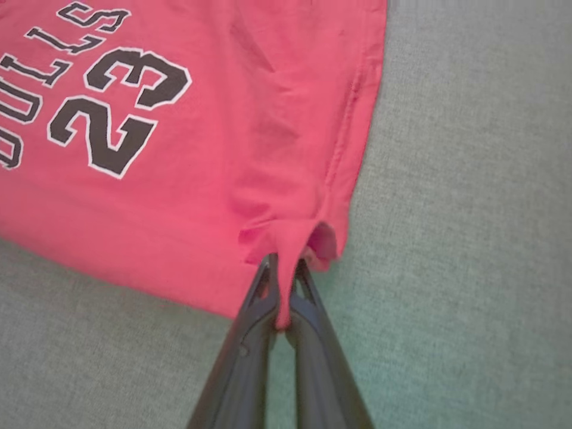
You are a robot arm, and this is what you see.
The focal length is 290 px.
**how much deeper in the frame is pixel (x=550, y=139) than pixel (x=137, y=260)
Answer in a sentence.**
It's 0.023 metres deeper.

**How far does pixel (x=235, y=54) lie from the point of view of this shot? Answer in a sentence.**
That's 0.193 metres.

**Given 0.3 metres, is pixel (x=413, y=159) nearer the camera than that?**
Yes.

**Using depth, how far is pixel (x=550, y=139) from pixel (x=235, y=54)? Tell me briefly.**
roughly 0.195 metres

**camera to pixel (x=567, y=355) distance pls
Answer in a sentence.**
It's 0.129 metres away.

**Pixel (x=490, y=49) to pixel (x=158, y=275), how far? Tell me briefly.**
Around 0.255 metres, point to point.

